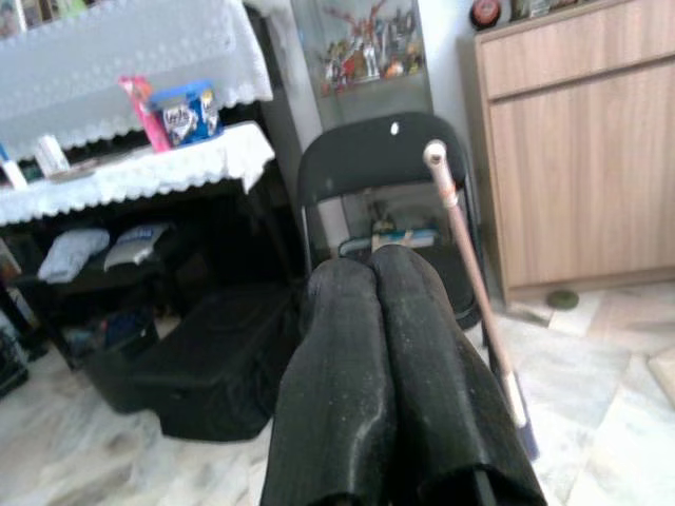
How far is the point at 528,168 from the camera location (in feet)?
4.076

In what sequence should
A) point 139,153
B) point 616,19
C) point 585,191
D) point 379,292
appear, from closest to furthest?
point 379,292 → point 616,19 → point 585,191 → point 139,153

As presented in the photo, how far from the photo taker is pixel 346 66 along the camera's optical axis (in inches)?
59.22

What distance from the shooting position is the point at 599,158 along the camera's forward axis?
1199 millimetres

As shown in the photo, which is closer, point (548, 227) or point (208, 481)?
point (208, 481)

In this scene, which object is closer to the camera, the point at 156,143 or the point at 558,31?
the point at 558,31

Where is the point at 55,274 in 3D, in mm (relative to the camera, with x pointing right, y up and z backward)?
(-970, -72, -1449)

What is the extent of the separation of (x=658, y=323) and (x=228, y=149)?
1.347 metres

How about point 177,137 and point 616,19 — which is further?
point 177,137

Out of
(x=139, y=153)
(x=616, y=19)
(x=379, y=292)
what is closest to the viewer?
(x=379, y=292)

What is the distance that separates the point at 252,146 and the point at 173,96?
277 millimetres

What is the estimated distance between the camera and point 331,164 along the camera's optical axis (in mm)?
1082

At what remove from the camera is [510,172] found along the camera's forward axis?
1255mm

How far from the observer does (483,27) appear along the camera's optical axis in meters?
1.481

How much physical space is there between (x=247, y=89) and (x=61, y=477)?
133.6cm

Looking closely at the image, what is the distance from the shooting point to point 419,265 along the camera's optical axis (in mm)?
92

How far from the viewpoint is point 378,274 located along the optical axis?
3.49 inches

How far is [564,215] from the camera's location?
4.219 ft

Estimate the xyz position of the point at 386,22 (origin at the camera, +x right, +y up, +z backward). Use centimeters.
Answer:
(16.6, 85.2, -157.9)

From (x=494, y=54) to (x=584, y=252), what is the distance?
0.661m

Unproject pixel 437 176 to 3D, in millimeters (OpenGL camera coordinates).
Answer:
(140, 112, -629)

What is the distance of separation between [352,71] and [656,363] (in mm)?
1266

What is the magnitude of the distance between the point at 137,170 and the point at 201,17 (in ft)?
1.785
